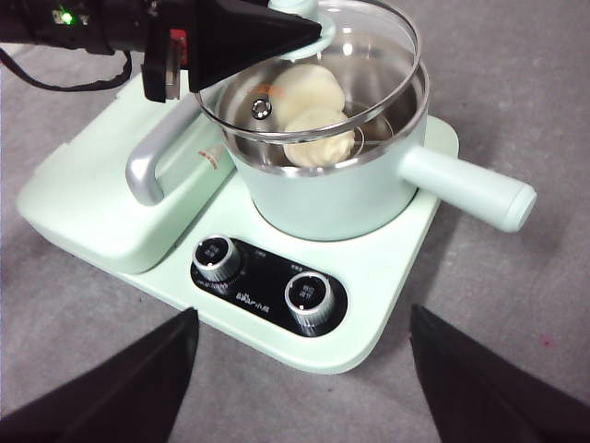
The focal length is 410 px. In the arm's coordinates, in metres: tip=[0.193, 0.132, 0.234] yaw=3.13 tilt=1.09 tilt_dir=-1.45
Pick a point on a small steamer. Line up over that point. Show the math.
Small steamer: pixel (341, 185)
Where the gripper would land: below the image
Offset right in the image: about 0.004 m
Offset up in the image: about 0.139 m
Image right, in the arm's axes = (cos(yaw), sin(yaw)) = (cos(3.13), sin(3.13)) = (-1.000, 0.012)
Image up, in the arm's axes = (-sin(yaw), cos(yaw)) = (-0.012, -1.000)
Move = offset right * image right + offset up * image up = 0.004 * (-1.000, 0.012) + 0.139 * (-0.012, -1.000) = (-0.006, -0.139) m
Goal = tip + move = (0.193, 0.132) + (-0.006, -0.139) = (0.187, -0.007) m
Distance to move = sqrt((-0.006)^2 + (-0.139)^2) = 0.139 m
Lined up to begin with (within 0.02 m)? 0.139 >= 0.02, so no
